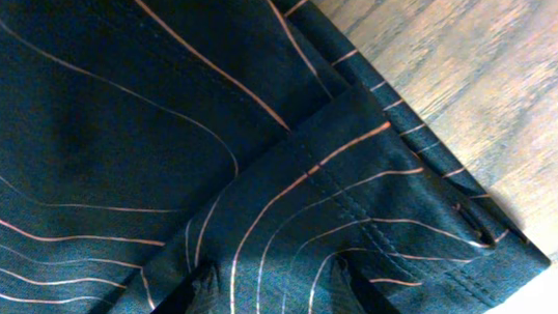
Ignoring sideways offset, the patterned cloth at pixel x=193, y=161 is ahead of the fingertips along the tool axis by 0.8 centimetres.
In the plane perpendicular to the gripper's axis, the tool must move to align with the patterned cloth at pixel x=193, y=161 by 2.0 centimetres to the left and 3.5 centimetres up.
